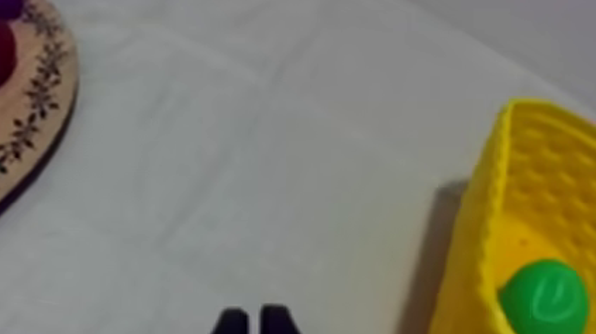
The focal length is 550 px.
I want to know how far pixel (21, 279) is from the camera. Answer in a sentence. Answer: Pixel (21, 279) is at a depth of 25.9 cm.
How far from pixel (265, 159) is pixel (21, 279)? Answer in a sentence. Answer: The distance from pixel (21, 279) to pixel (265, 159) is 17.6 cm.
How far are pixel (498, 97) and pixel (86, 278) from each other? Answer in a sentence. Answer: Between pixel (498, 97) and pixel (86, 278), the distance is 41.0 cm.
